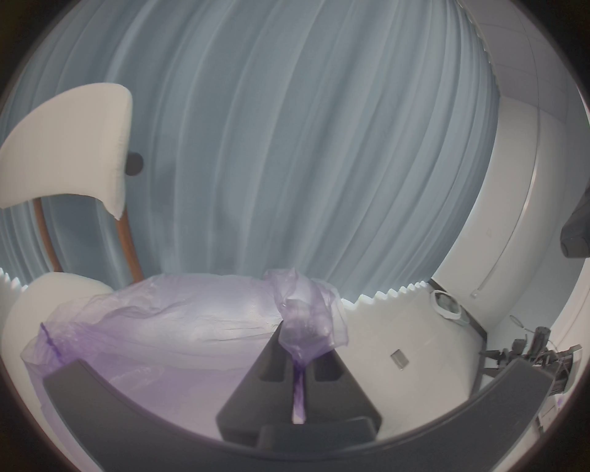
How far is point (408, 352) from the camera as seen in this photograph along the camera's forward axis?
72.0 centimetres

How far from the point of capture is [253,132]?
354 millimetres

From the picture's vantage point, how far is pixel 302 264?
26.47 inches

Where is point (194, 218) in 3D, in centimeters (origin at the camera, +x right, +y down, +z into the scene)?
(-27.7, -5.2, 39.3)

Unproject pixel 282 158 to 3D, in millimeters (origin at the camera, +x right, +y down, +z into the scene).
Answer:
(-35, -226, 427)

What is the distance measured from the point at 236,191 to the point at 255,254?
234 mm

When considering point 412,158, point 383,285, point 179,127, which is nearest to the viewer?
point 179,127

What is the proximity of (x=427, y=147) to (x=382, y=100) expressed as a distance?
0.325 m

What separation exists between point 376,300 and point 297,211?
1.029m

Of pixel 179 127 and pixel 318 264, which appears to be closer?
pixel 179 127

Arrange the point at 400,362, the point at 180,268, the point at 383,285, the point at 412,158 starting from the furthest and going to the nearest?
the point at 383,285
the point at 400,362
the point at 412,158
the point at 180,268

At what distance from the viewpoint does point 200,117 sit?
28.6cm

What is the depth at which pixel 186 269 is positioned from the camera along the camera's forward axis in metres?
0.434

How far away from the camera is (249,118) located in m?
0.338

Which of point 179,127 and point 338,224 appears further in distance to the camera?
point 338,224

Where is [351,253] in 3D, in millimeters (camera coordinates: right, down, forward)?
(271, 79, 734)

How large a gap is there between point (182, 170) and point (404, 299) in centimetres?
169.0

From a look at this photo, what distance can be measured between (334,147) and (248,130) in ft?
0.819

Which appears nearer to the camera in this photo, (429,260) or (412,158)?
(412,158)

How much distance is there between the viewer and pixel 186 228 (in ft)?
1.242

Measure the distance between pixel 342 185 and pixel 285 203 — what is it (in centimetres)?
21.8

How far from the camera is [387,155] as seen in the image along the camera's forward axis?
0.491 m

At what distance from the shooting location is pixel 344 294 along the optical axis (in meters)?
0.905
